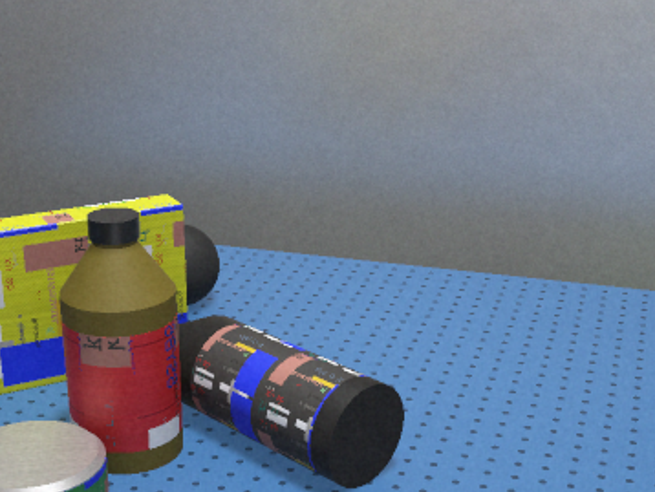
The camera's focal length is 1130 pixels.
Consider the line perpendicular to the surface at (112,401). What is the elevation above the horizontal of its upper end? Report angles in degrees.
0 deg

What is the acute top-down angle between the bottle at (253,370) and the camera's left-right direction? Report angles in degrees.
44 deg

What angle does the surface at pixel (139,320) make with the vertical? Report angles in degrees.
0 deg

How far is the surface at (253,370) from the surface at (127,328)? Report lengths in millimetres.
85 millimetres

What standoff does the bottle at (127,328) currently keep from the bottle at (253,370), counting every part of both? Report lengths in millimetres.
7 millimetres

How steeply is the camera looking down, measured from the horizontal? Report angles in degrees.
19 deg

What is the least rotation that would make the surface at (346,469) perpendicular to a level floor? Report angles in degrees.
0 deg

